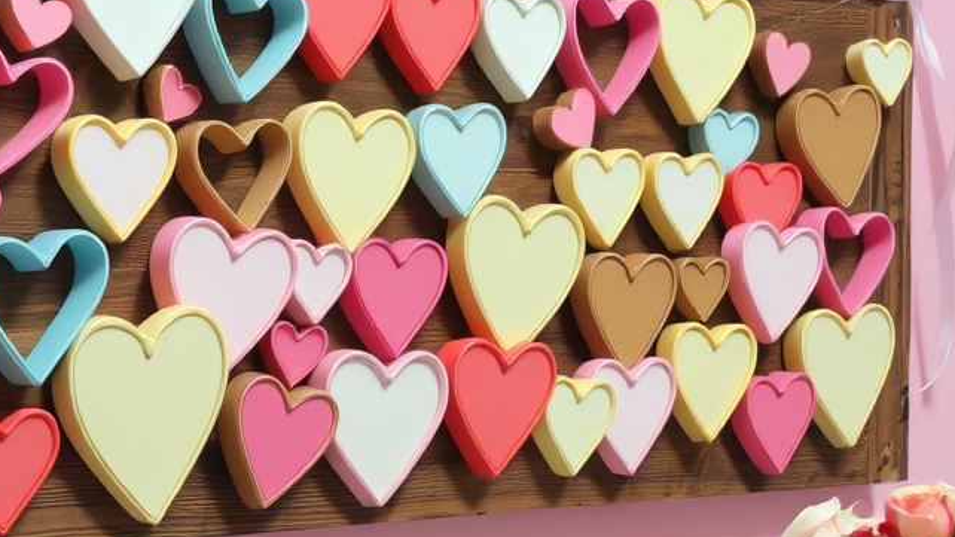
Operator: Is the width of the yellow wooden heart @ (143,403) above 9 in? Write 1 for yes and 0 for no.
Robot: 0
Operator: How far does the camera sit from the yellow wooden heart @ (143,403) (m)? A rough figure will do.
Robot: The camera is 2.35 m from the yellow wooden heart @ (143,403).
